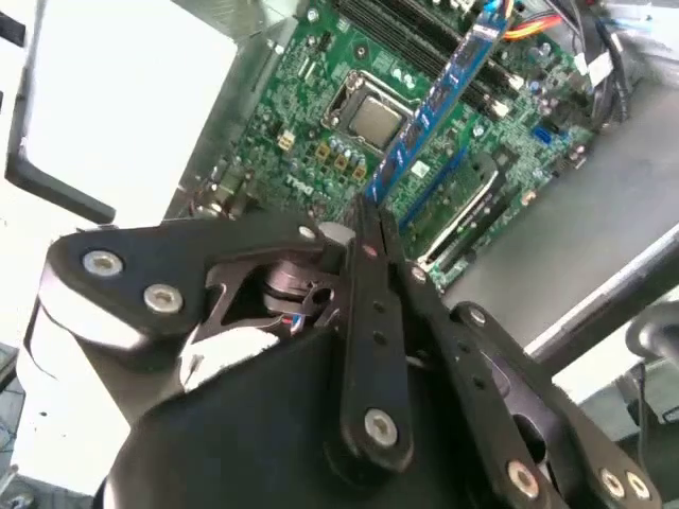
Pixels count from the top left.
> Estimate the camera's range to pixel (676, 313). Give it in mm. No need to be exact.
212
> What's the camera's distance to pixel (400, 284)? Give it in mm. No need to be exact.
121
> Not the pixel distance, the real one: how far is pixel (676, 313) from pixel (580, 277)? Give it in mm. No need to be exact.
74
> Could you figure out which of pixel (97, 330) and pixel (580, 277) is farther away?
pixel (580, 277)
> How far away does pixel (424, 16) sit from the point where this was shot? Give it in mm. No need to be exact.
247
